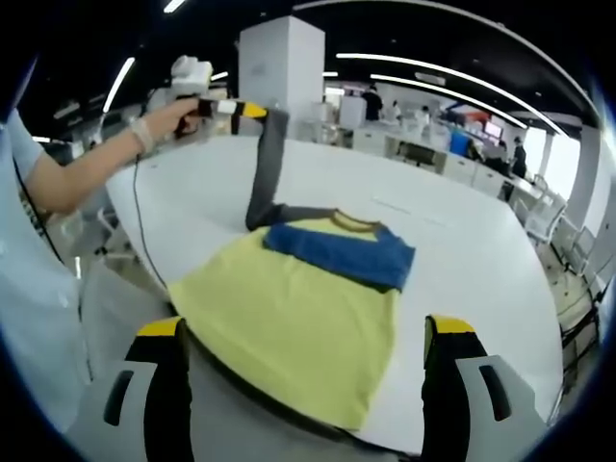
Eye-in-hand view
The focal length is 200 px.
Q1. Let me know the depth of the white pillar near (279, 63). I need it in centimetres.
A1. 217.0 cm.

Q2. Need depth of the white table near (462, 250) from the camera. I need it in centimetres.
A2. 41.8 cm.

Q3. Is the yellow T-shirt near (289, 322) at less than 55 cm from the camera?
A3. Yes.

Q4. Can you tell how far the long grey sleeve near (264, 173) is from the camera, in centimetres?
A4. 41.7 cm.

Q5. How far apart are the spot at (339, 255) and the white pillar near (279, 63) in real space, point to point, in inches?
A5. 119.9 in.

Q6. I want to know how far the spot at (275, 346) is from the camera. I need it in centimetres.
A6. 24.8 cm.

